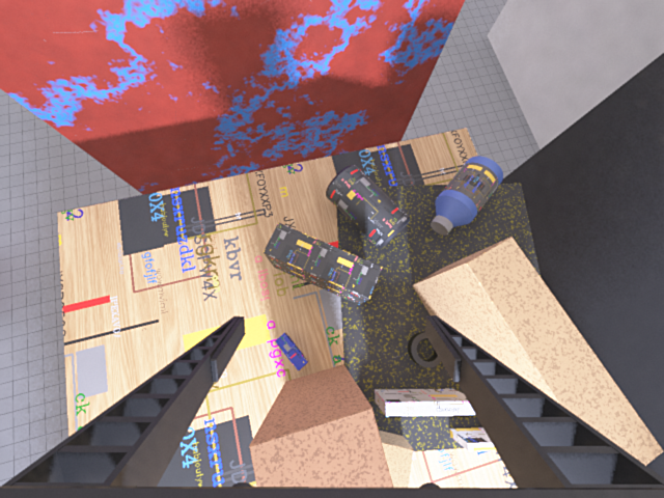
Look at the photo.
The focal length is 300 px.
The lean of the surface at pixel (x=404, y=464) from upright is 90 deg.
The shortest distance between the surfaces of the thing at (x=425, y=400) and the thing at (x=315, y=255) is 121mm.
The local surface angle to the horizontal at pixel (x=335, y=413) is 89 deg.
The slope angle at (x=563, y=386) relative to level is 0 deg.
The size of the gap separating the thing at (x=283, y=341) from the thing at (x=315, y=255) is 80mm.
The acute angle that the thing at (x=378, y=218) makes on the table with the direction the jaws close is 46 deg.
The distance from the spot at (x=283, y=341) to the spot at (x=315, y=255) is 142mm.
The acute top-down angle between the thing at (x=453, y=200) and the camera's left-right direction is 50 deg.
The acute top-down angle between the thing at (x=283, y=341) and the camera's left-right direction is 50 deg.
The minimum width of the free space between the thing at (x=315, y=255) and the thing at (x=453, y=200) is 125mm.
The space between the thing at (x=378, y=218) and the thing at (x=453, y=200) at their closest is 35mm.
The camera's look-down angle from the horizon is 76 deg.
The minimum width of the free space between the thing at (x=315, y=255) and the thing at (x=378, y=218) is 43mm.
